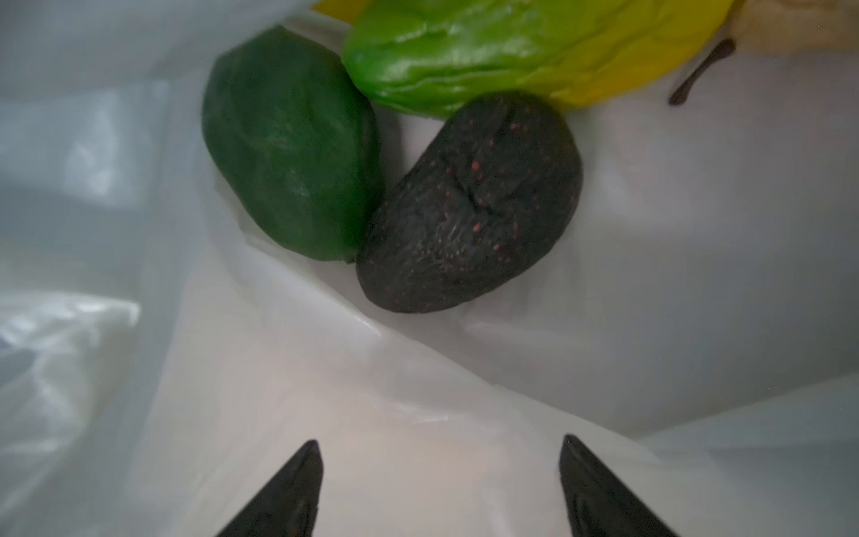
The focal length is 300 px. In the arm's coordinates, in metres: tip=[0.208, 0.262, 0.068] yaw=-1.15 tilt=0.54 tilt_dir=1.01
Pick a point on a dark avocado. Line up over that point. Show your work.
Dark avocado: at (475, 213)
Spot straight below the gripper: (469, 387)
Gap right in the picture: about 0.013 m
Gap up in the picture: about 0.069 m
Picture right, in the arm's axes = (cos(yaw), sin(yaw)) = (cos(-1.15), sin(-1.15)) = (0.408, -0.913)
Picture up, in the arm's axes = (-sin(yaw), cos(yaw)) = (0.913, 0.408)
Move = gap right * picture right + gap up * picture up = 0.013 * (0.408, -0.913) + 0.069 * (0.913, 0.408) = (0.068, 0.016) m
Goal = tip + move = (0.208, 0.262) + (0.068, 0.016) = (0.276, 0.278) m
Distance to move = sqrt(0.068^2 + 0.016^2) = 0.070 m
Lined up already (within 0.02 m)? 0.070 >= 0.02, so no
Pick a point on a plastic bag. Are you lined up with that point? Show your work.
Plastic bag: at (678, 308)
Spot straight below the gripper: (469, 387)
Gap right in the picture: about 0.084 m
Gap up in the picture: about 0.038 m
Picture right, in the arm's axes = (cos(yaw), sin(yaw)) = (cos(-1.15), sin(-1.15)) = (0.408, -0.913)
Picture up, in the arm's axes = (-sin(yaw), cos(yaw)) = (0.913, 0.408)
Move = gap right * picture right + gap up * picture up = 0.084 * (0.408, -0.913) + 0.038 * (0.913, 0.408) = (0.069, -0.061) m
Goal = tip + move = (0.208, 0.262) + (0.069, -0.061) = (0.277, 0.201) m
Distance to move = sqrt(0.069^2 + (-0.061)^2) = 0.092 m
Lined up (within 0.02 m)? 0.092 >= 0.02, so no
